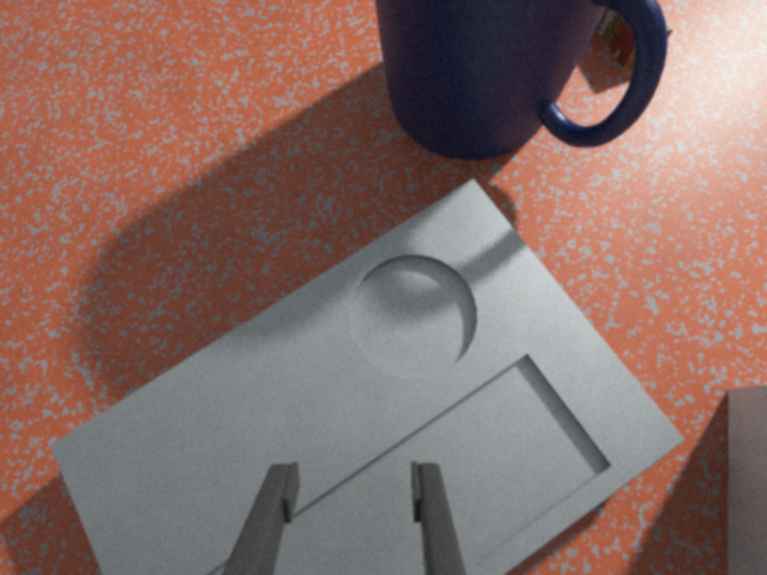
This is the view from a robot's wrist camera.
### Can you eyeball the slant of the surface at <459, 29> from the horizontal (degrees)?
90 degrees

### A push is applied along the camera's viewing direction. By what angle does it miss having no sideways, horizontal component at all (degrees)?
16 degrees

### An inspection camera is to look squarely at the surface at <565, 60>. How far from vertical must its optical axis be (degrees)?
88 degrees

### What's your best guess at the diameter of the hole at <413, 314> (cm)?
5.4cm

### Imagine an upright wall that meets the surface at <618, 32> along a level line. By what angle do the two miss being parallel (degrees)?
0 degrees

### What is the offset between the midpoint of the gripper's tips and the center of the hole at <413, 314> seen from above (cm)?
6.2cm

